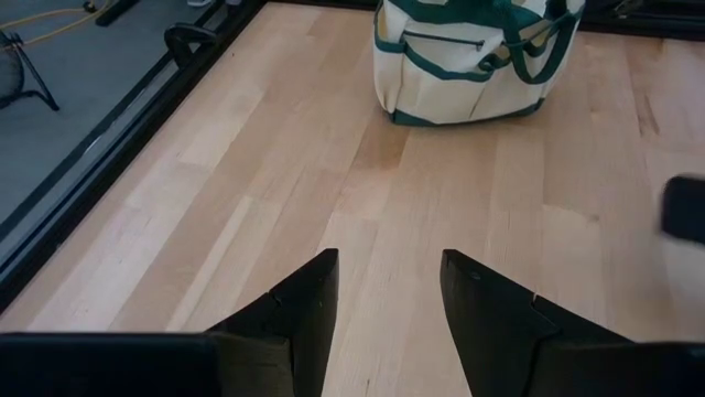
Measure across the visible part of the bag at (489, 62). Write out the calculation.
Physical size: about 17.8 cm
Edges: (373, 62), (565, 62)
Size in pixels = 565 - 373 = 192 px
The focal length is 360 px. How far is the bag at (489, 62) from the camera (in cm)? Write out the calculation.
Distance from the camera = focal length * physical size / size in pixels = 360 * 17.8 / 192 = 33.4 cm
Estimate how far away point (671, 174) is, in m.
0.339
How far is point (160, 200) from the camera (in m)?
0.361
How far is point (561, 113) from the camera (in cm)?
39.6
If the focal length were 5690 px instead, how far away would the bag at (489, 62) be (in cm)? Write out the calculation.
Distance from the camera = focal length * physical size / size in pixels = 5690 * 17.8 / 192 = 527.5 cm
